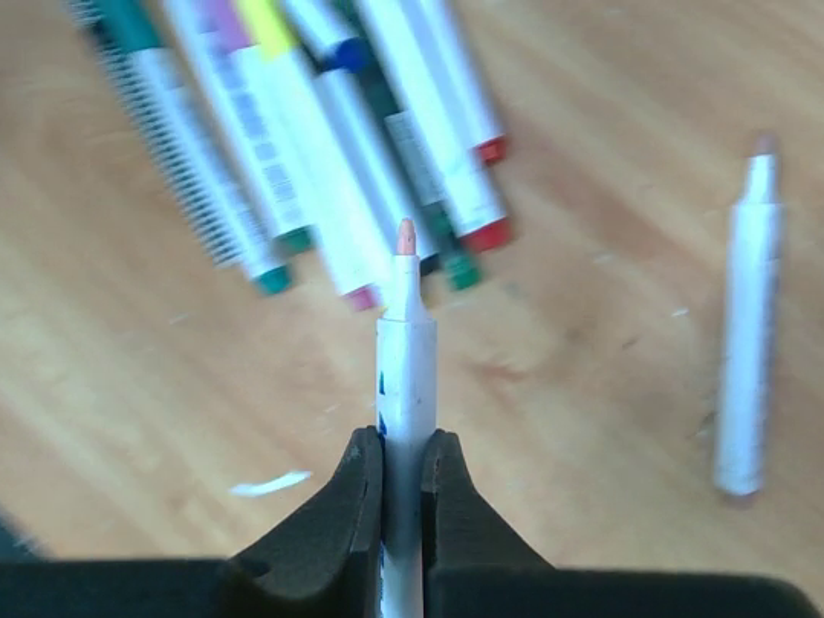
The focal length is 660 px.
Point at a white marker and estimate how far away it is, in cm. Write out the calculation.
Pixel: (757, 213)
Opposite edges: (738, 496), (760, 139)
Size in pixels = √((760 − 738)² + (496 − 139)²) = 358 px
Actual size ≈ 10.8 cm
Depth = focal length × actual size / size in pixels = 660 × 10.8 / 358 = 19.9 cm
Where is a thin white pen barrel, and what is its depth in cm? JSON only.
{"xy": [384, 184], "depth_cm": 21.1}
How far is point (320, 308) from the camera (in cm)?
23.6
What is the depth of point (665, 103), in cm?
19.3
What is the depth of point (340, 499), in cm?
10.2
